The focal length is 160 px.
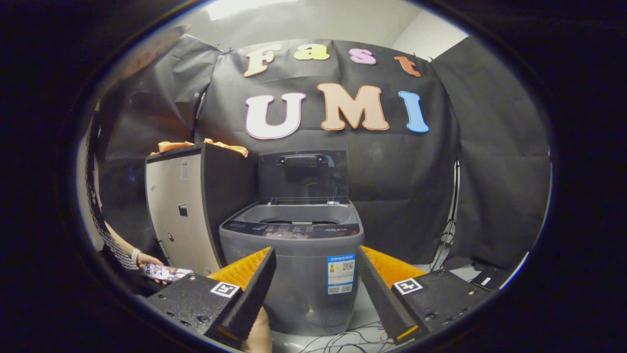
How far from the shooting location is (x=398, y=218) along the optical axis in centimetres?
75.2

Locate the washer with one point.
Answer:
(294, 265)

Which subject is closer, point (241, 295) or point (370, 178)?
point (241, 295)

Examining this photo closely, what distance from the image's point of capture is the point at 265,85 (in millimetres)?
818

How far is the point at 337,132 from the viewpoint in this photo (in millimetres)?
778

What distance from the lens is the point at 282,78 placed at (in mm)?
809

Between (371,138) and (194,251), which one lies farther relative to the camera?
(371,138)

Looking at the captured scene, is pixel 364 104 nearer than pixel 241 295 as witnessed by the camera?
No

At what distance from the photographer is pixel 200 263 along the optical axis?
0.331 m

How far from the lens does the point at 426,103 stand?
0.727 m

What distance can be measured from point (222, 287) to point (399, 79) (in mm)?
1200

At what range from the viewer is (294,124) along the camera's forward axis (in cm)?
79.2

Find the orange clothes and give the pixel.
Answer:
(223, 146)

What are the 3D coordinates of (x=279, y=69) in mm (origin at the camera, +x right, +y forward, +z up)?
(-226, 807, 783)

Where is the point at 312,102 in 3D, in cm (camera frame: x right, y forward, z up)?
(-1.0, 78.9, 45.4)

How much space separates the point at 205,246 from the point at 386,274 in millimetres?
444

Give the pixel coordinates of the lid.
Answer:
[303, 175]

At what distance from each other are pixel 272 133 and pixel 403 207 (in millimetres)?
815

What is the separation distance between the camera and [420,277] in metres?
0.062

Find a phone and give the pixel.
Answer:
[165, 271]

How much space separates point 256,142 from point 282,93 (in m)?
0.363

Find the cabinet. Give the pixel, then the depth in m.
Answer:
(196,206), 0.333 m
